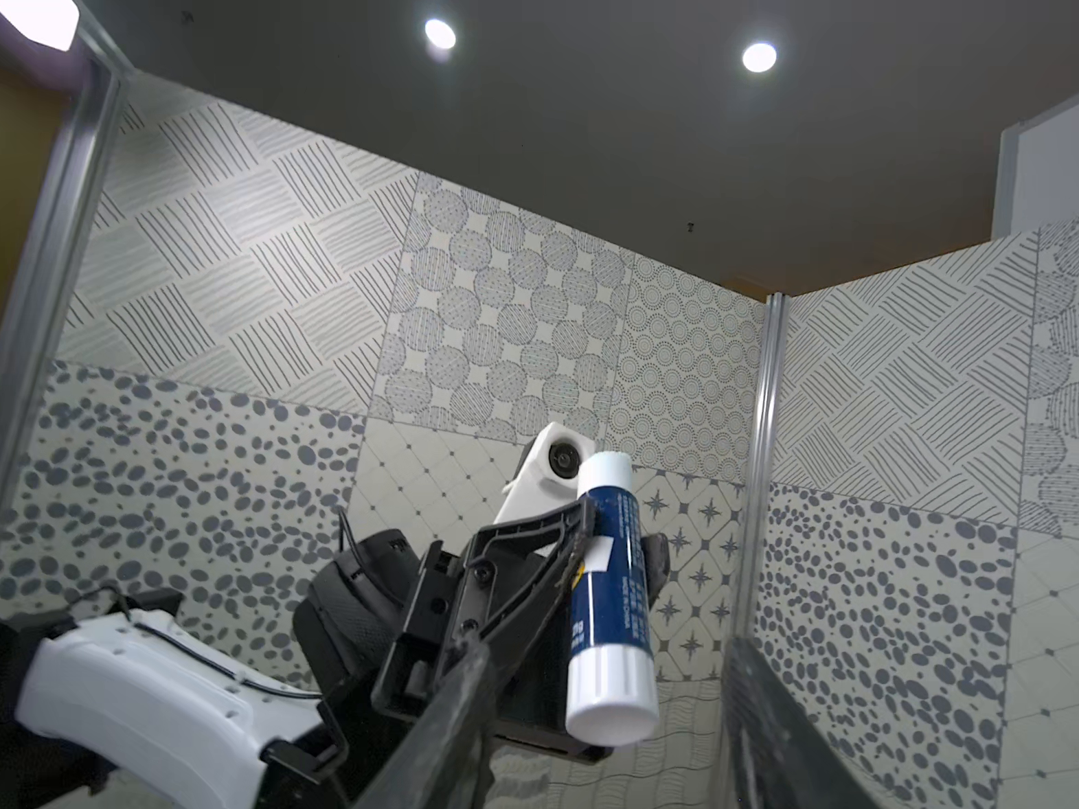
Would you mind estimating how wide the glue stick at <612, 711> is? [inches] 0.9
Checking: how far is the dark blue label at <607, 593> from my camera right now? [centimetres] 13.8
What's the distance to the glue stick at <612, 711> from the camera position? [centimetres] 11.9
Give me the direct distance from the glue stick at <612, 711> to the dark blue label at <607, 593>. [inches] 1.1
